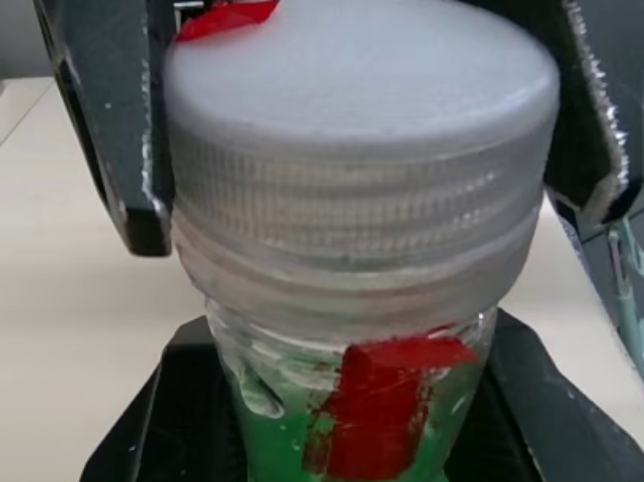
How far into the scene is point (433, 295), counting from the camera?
0.054 m
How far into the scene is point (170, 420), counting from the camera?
0.062 m
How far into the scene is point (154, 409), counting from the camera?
0.063 m
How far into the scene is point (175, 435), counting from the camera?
0.060 m
